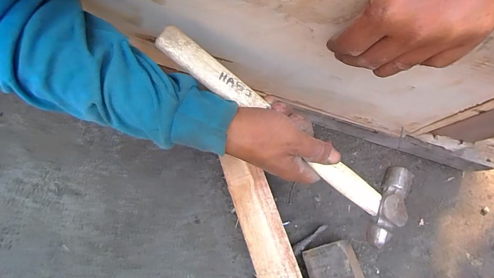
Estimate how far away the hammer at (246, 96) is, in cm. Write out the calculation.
Edges: (167, 26), (391, 233)
Physical span across the line of sight: about 32.0 cm
Span in pixels = sqrt((391 - 167)^2 + (233 - 26)^2) = 305 px
Focal length: about 300 px
Depth = focal length * physical span / span in pixels = 300 * 32.0 / 305 = 31.5 cm
